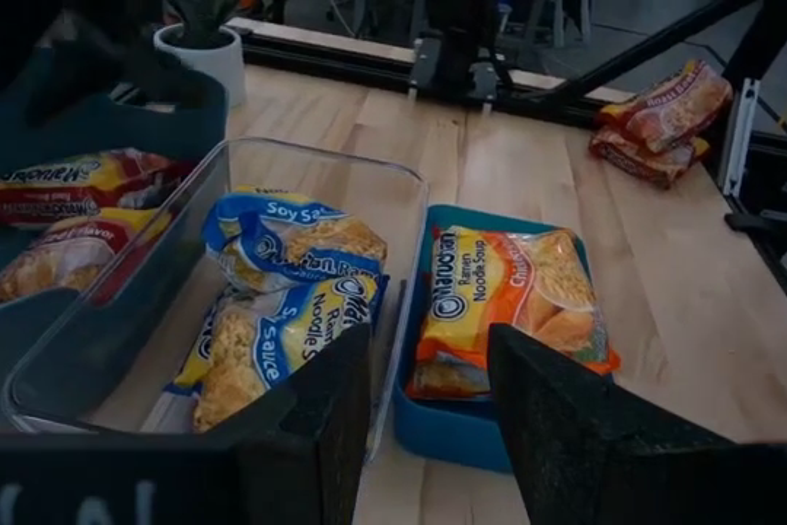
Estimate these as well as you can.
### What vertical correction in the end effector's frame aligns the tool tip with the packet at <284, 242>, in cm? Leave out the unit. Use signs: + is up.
-3.2

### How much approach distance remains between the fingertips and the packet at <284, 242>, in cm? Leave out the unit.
18.9

